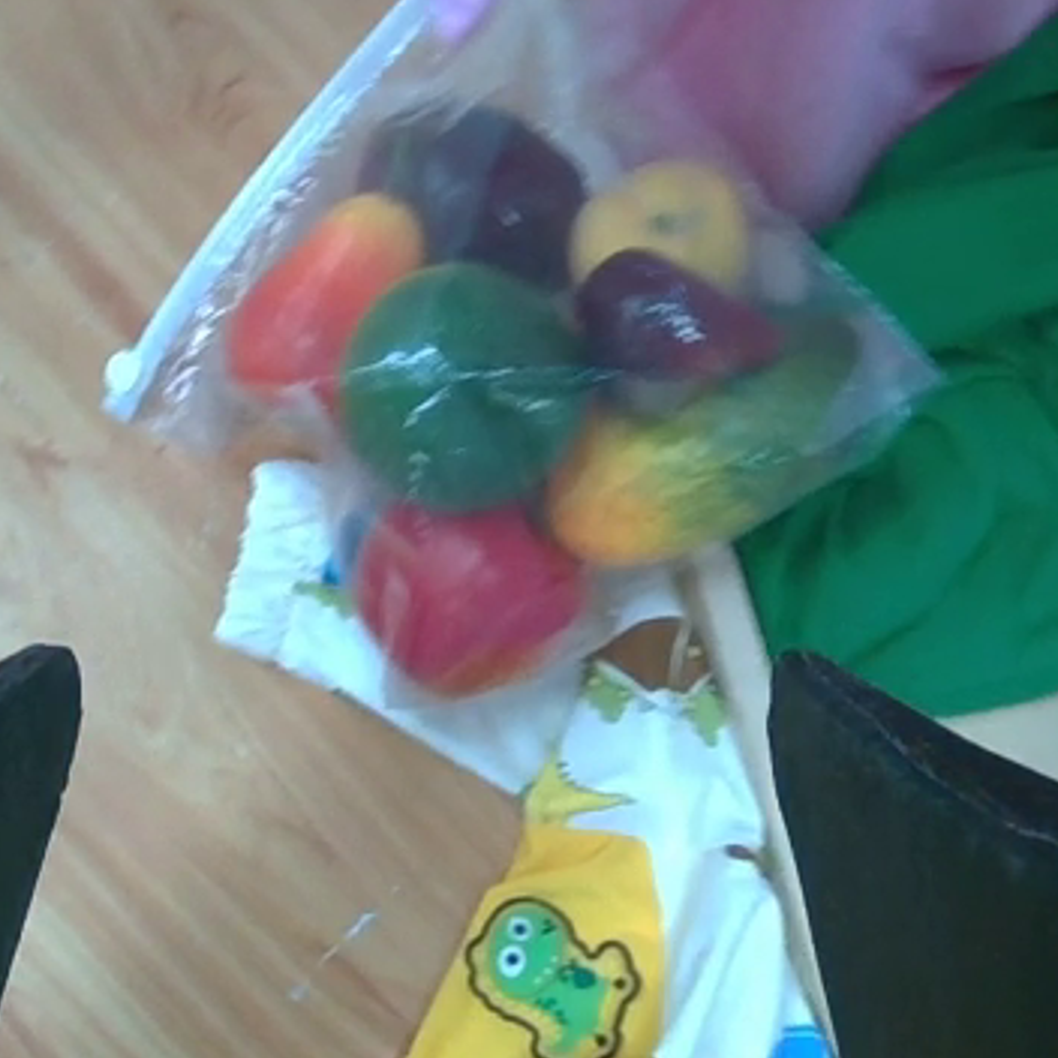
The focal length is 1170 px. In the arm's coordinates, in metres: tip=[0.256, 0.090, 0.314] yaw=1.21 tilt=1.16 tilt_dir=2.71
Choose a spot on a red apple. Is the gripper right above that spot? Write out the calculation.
Red apple: pixel (467, 596)
Spot straight below the gripper: (318, 805)
Error right in the picture ≈ 0.040 m
Error up in the picture ≈ 0.060 m
Picture right, in the arm's axes = (cos(yaw), sin(yaw)) = (cos(1.21), sin(1.21)) = (0.353, 0.936)
Picture up, in the arm's axes = (-sin(yaw), cos(yaw)) = (-0.936, 0.353)
Move = error right × picture right + error up × picture up = 0.040 × (0.353, 0.936) + 0.060 × (-0.936, 0.353) = (-0.042, 0.059) m
Goal = tip + move = (0.256, 0.090) + (-0.042, 0.059) = (0.214, 0.149) m
Distance to move = √((-0.042)² + 0.059²) = 0.072 m
Lined up (within 0.02 m)? 0.072 ≥ 0.02, so no
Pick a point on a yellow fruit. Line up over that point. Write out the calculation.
Yellow fruit: pixel (680, 205)
Spot straight below the gripper: (318, 805)
Error right in the picture ≈ 0.109 m
Error up in the picture ≈ 0.195 m
Picture right, in the arm's axes = (cos(yaw), sin(yaw)) = (cos(1.21), sin(1.21)) = (0.353, 0.936)
Picture up, in the arm's axes = (-sin(yaw), cos(yaw)) = (-0.936, 0.353)
Move = error right × picture right + error up × picture up = 0.109 × (0.353, 0.936) + 0.195 × (-0.936, 0.353) = (-0.144, 0.171) m
Goal = tip + move = (0.256, 0.090) + (-0.144, 0.171) = (0.112, 0.261) m
Distance to move = √((-0.144)² + 0.171²) = 0.224 m
Lined up already (within 0.02 m)? 0.224 ≥ 0.02, so no
